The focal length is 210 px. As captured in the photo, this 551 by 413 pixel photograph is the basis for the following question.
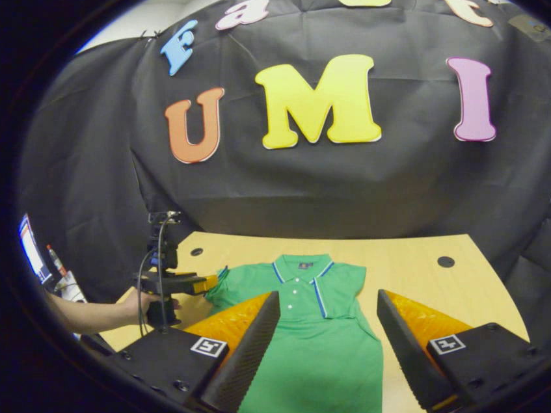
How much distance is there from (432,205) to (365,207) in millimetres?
225

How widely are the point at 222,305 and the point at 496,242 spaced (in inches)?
38.55

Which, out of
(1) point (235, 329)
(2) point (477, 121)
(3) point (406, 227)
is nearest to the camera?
(1) point (235, 329)

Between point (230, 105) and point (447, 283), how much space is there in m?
0.892

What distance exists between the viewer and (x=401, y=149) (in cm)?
47.9

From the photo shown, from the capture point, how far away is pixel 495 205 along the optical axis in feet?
1.306

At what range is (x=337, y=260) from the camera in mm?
582

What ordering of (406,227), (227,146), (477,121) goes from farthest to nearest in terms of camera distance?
(227,146), (406,227), (477,121)

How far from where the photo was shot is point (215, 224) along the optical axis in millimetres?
855

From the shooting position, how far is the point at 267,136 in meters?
0.620

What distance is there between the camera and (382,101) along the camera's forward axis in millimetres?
451

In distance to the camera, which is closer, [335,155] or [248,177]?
[335,155]

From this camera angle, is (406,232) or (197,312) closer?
(197,312)

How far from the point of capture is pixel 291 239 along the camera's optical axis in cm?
74.8

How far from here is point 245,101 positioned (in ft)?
1.973

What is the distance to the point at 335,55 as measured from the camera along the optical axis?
44.6 cm

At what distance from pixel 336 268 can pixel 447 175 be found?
46.2 cm

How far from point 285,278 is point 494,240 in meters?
0.792

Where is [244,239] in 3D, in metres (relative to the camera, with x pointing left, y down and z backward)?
(0.122, 0.144, -0.798)

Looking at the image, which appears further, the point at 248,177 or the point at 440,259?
the point at 248,177

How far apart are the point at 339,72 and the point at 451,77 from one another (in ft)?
1.124

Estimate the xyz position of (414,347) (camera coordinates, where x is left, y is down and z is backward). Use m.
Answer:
(-0.056, 0.074, -0.057)

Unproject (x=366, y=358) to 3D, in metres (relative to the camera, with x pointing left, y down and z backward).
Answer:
(-0.143, 0.324, -0.260)
